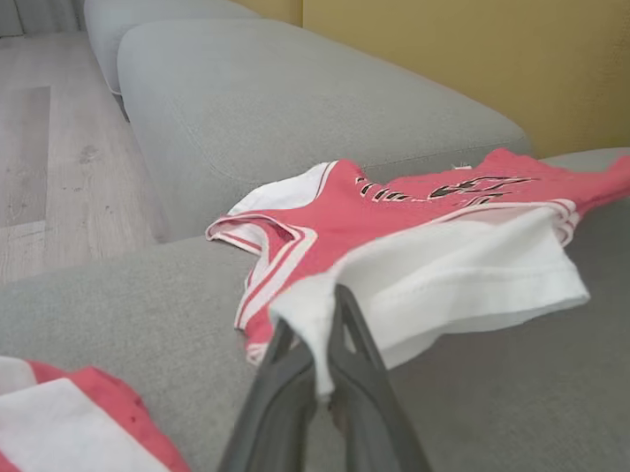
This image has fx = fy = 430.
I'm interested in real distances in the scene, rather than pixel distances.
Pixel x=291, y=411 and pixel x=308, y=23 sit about 1580 millimeters from each other.
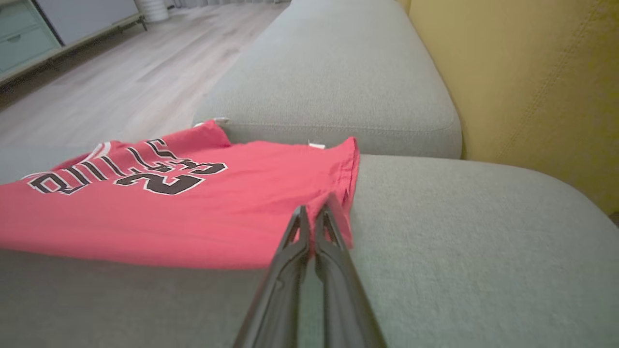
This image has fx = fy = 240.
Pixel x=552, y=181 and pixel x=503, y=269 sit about 196 millimeters from each other.
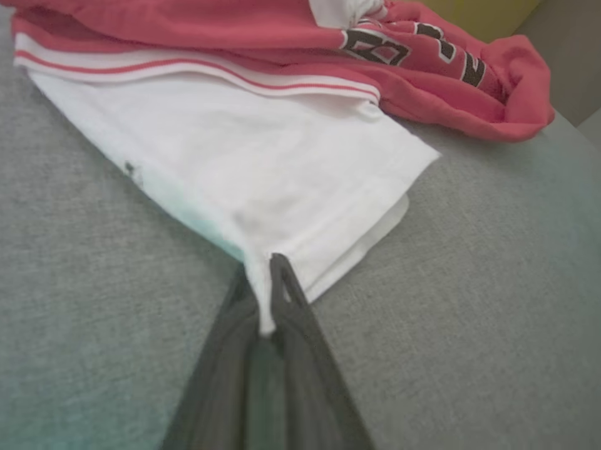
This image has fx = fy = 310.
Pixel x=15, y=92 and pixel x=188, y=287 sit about 94 millimeters from each other.
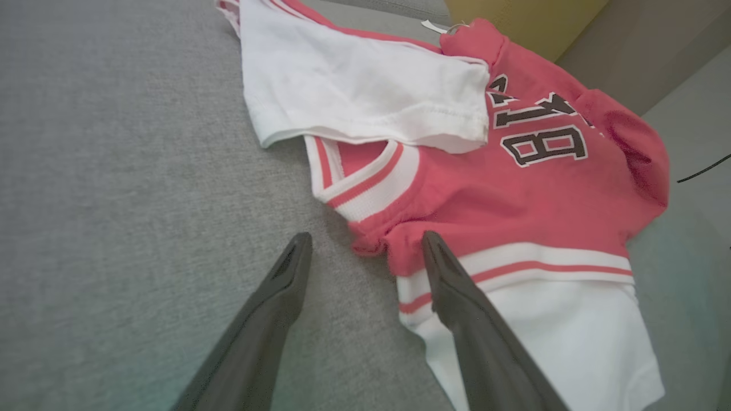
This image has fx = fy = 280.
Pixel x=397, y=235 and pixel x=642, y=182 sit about 247 millimeters from each other.
